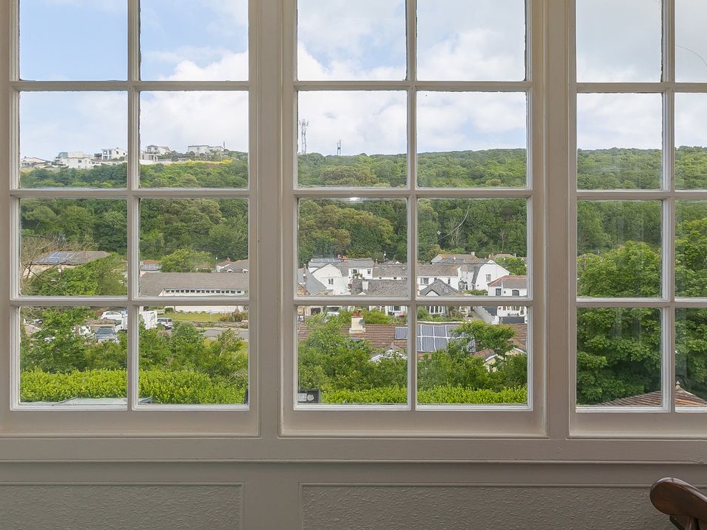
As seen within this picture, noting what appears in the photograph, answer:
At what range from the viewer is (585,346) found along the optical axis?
1866mm

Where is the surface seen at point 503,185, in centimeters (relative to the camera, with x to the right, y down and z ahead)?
(48, -25, 188)

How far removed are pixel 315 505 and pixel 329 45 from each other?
4.74ft

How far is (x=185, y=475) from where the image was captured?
6.06ft

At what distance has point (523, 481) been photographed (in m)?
1.81

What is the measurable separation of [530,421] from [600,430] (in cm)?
22

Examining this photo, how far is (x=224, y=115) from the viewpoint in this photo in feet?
6.24

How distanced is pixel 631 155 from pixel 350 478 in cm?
134

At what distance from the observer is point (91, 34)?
191 cm

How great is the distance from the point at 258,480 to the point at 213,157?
3.34 feet

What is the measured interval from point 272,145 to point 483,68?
0.72m

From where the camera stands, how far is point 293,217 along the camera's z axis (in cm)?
187

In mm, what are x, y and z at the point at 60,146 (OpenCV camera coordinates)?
(-945, -386, 1933)

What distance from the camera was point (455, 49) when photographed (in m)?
1.86

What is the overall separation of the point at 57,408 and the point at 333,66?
139 centimetres

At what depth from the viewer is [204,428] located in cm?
190

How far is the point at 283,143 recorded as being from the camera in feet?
6.04

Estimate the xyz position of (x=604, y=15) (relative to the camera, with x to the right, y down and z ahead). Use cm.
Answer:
(80, -80, 183)
